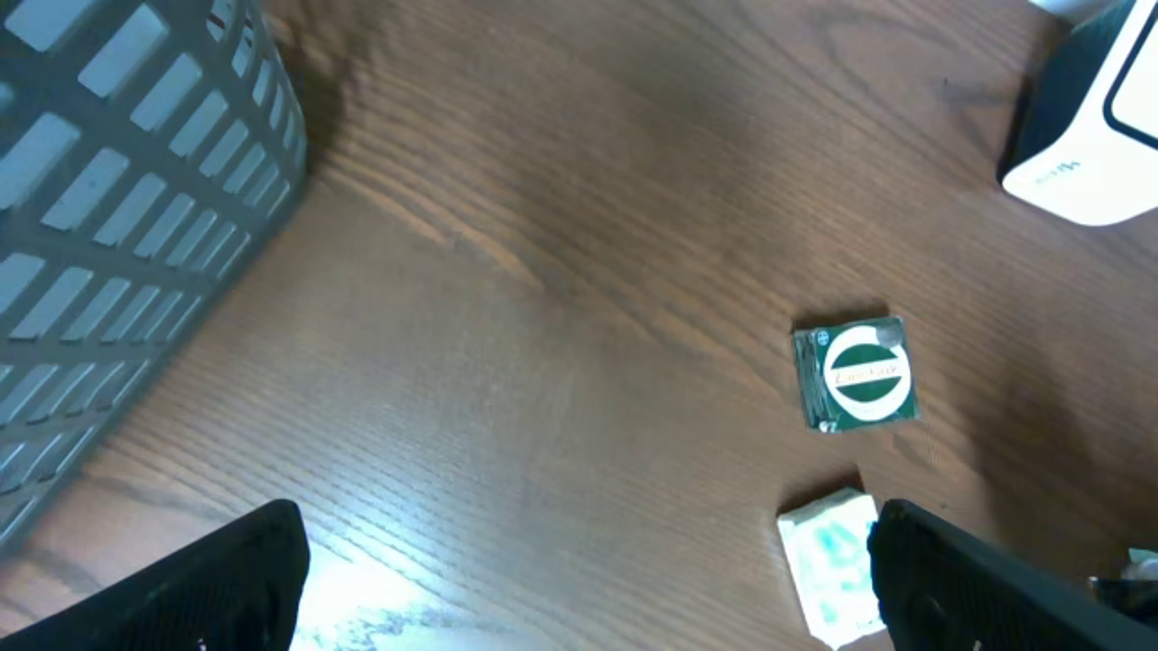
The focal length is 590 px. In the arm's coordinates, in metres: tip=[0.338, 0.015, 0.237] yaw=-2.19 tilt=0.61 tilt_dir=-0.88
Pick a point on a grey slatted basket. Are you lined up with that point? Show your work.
Grey slatted basket: at (154, 123)
Spot straight below the gripper: (504, 442)
Gap right in the picture ≈ -0.114 m
Gap up in the picture ≈ 0.103 m
Picture right, in the arm's axes = (cos(yaw), sin(yaw)) = (cos(-2.19), sin(-2.19)) = (-0.580, -0.814)
Picture up, in the arm's axes = (-sin(yaw), cos(yaw)) = (0.814, -0.580)
Move = gap right × picture right + gap up × picture up = -0.114 × (-0.580, -0.814) + 0.103 × (0.814, -0.580) = (0.150, 0.033) m
New position = tip + move = (0.338, 0.015) + (0.150, 0.033) = (0.488, 0.048) m
Distance to move = √(0.150² + 0.033²) = 0.154 m
Lined up (within 0.02 m)? 0.154 ≥ 0.02, so no
